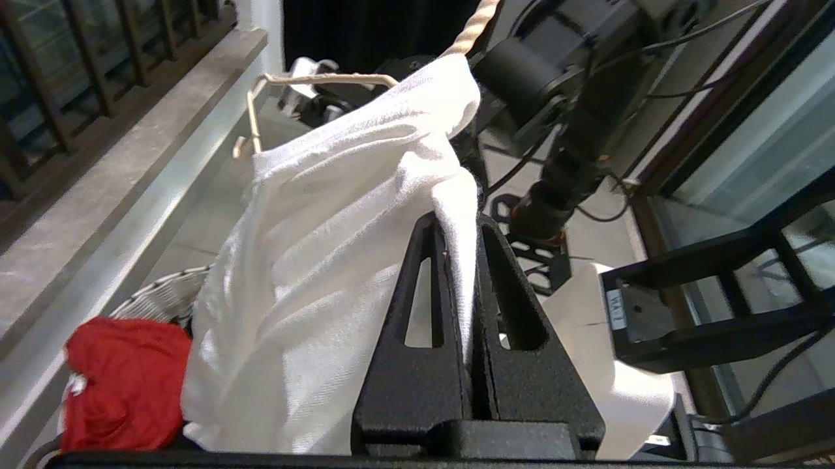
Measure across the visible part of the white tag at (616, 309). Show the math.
True size: about 3.8 cm
Opposite edges: (613, 289), (619, 329)
Apparent size = sqrt((619 - 613)^2 + (329 - 289)^2) = 40 px
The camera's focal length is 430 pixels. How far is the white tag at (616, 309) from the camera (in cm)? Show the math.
Distance = focal length * true size / apparent size = 430 * 3.8 / 40 = 40.9 cm
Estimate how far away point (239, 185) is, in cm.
128.7
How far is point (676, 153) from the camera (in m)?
1.513
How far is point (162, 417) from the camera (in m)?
0.551
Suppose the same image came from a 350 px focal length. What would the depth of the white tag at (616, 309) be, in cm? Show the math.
Distance = focal length * true size / apparent size = 350 * 3.8 / 40 = 33.2 cm
